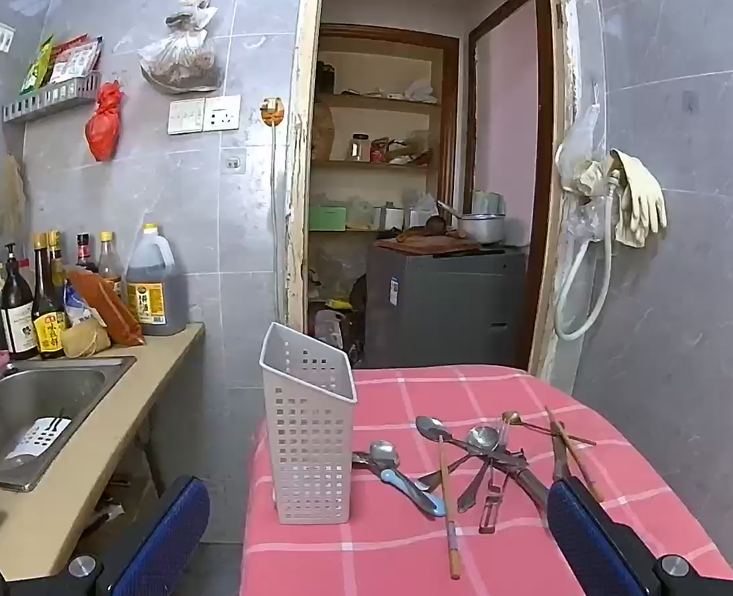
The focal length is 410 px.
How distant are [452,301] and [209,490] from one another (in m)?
1.023

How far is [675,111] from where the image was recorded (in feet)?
2.264

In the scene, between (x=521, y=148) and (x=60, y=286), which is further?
(x=521, y=148)

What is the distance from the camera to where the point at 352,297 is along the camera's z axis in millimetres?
2091

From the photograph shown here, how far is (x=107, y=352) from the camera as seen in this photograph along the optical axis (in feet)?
2.377

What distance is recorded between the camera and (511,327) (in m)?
1.508

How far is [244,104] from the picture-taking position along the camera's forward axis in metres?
0.847

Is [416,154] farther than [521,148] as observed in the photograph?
Yes

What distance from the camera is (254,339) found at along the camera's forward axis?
0.973 meters

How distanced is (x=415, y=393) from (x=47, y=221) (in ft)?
3.269

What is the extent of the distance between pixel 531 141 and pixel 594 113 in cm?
50.9

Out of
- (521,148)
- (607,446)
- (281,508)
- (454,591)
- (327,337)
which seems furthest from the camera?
(327,337)

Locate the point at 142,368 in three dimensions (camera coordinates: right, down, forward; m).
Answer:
(-0.412, 0.116, 0.659)

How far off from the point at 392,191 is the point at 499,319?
1.137 m

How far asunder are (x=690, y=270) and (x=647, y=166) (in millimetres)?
297

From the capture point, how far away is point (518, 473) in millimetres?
403

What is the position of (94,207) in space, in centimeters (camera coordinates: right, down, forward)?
(-66.7, -25.1, 83.1)

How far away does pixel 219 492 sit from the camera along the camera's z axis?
104.3cm

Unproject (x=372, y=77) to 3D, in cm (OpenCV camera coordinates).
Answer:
(2.3, -129.7, 213.2)

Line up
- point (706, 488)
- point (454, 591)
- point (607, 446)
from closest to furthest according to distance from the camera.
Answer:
point (454, 591), point (607, 446), point (706, 488)

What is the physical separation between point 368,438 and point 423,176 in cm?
205.9

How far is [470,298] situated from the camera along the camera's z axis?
1446 mm

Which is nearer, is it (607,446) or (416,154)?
(607,446)
